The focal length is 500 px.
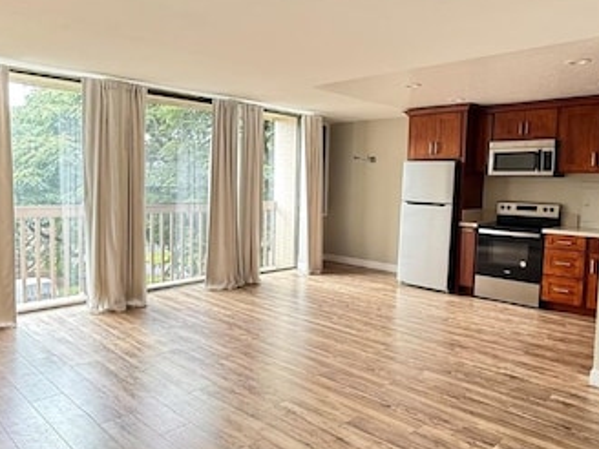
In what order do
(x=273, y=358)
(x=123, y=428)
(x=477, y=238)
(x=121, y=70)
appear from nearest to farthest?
1. (x=123, y=428)
2. (x=273, y=358)
3. (x=121, y=70)
4. (x=477, y=238)

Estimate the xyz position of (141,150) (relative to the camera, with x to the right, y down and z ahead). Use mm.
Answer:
(-1563, -738, 4949)

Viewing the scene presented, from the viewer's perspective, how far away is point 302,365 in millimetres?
3514

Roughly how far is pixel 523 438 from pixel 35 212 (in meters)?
4.42

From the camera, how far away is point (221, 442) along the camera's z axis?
2.49 m

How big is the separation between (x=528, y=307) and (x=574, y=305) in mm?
446

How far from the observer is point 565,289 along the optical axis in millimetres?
5051

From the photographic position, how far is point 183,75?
4.53 metres

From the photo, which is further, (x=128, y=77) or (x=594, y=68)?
(x=128, y=77)

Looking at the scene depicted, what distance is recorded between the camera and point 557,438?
2571 mm

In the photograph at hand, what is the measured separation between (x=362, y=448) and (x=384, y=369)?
3.47ft

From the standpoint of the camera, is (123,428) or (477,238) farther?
(477,238)

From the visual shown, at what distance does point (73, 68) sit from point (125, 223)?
4.91ft

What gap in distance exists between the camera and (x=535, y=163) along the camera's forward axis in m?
5.38

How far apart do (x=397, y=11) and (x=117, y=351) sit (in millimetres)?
3019

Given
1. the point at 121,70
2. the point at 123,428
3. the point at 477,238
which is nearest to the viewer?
the point at 123,428

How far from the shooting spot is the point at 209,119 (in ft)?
18.9

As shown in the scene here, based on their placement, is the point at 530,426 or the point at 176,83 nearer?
the point at 530,426

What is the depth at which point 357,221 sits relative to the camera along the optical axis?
25.3ft

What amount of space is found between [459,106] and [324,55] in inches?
106

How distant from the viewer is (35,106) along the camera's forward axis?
4681mm

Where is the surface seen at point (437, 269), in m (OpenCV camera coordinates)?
(1.66, 0.53, 5.99)

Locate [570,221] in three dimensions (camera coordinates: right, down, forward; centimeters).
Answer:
(303, -3, 552)
